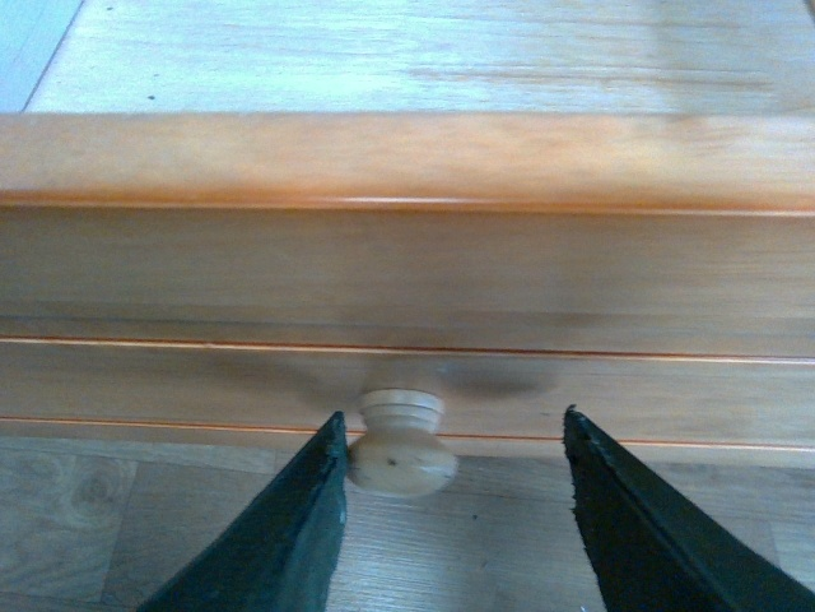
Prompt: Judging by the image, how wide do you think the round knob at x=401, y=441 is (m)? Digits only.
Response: 0.017

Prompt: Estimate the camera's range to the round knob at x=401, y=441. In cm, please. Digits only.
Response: 9.5

